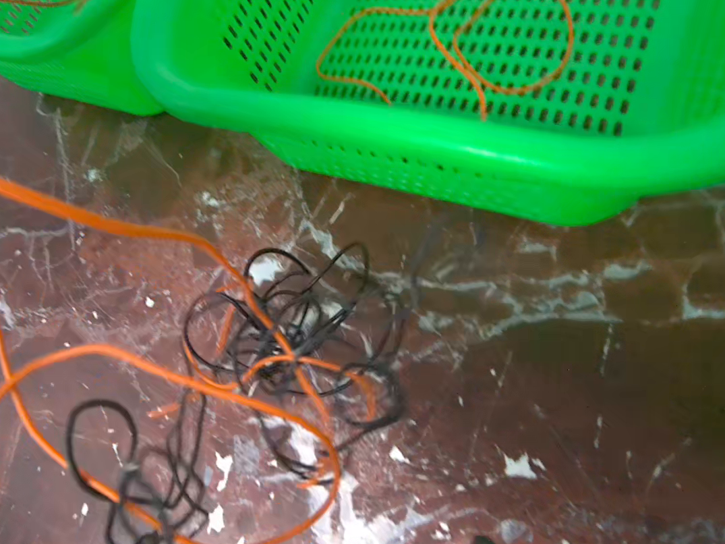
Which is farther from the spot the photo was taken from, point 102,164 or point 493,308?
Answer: point 102,164
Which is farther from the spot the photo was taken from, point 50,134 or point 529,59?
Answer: point 50,134
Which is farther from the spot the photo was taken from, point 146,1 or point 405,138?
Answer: point 146,1
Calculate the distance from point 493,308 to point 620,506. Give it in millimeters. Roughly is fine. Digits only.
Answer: 86
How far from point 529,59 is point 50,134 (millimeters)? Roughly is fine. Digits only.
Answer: 358
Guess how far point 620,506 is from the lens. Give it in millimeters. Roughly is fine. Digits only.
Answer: 183
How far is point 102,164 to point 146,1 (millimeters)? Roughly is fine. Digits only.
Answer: 153
